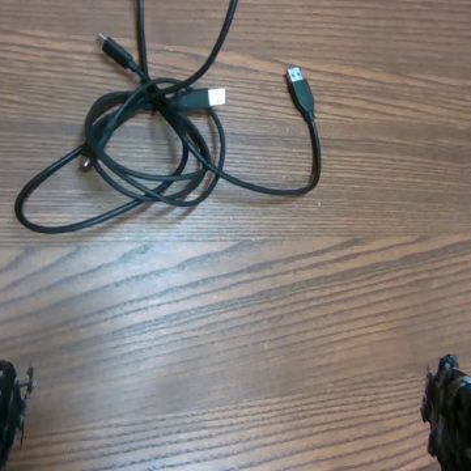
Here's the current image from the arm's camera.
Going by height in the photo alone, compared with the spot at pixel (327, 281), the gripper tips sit lower.
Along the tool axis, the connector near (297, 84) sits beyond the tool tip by 320 mm.
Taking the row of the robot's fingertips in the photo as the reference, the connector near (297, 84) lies above it.
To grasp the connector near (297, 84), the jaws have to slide right.
